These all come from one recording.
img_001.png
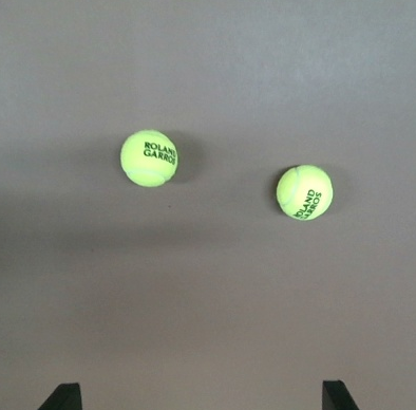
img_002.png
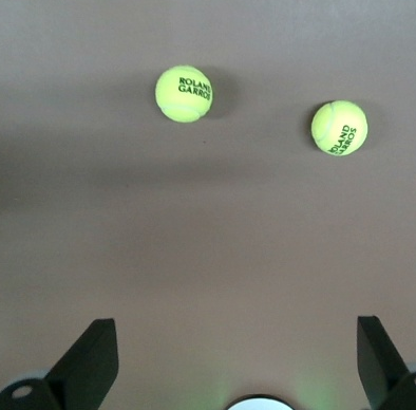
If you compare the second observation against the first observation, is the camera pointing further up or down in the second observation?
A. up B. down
B.
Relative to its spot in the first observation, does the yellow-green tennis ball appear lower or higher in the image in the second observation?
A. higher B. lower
A.
